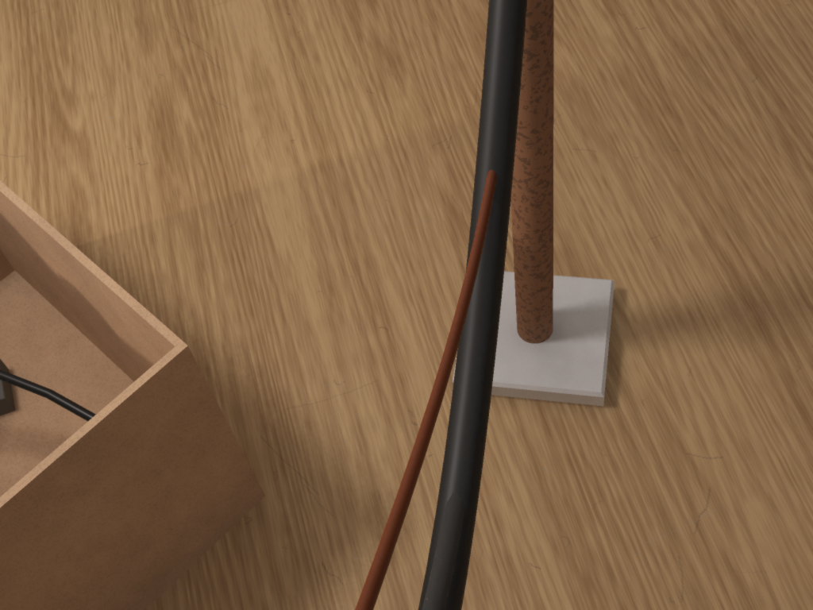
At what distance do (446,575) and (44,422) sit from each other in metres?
0.420

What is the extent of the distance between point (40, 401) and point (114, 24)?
0.347 metres

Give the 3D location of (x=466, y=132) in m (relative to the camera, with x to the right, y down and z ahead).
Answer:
(0.043, -0.123, 0.800)

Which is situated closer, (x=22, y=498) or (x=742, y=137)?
(x=22, y=498)

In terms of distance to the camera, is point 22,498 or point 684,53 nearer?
point 22,498

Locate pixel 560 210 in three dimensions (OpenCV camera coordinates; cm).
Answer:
(10.4, -6.4, 75.3)

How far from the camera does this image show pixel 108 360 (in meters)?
0.722

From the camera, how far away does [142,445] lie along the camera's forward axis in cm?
53.7

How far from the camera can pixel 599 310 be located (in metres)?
0.688

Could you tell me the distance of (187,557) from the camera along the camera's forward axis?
63.2cm

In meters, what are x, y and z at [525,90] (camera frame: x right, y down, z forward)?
(0.053, -0.096, 0.501)

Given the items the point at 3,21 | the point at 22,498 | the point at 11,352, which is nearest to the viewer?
the point at 22,498

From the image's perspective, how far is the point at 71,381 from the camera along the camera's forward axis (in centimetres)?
71.6

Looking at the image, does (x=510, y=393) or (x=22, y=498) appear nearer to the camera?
(x=22, y=498)

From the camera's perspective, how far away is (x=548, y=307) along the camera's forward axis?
2.142 feet

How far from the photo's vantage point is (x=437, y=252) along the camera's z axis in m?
0.744

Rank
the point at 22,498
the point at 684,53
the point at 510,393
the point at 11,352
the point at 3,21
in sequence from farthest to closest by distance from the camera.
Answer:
the point at 3,21, the point at 684,53, the point at 11,352, the point at 510,393, the point at 22,498

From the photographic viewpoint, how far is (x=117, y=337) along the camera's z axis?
25.02 inches

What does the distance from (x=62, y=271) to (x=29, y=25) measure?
0.383 m

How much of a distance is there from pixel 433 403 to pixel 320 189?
491mm

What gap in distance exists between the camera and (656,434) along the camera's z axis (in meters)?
0.655

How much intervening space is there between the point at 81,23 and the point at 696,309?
54.3 centimetres

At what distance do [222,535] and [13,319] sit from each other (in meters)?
0.222
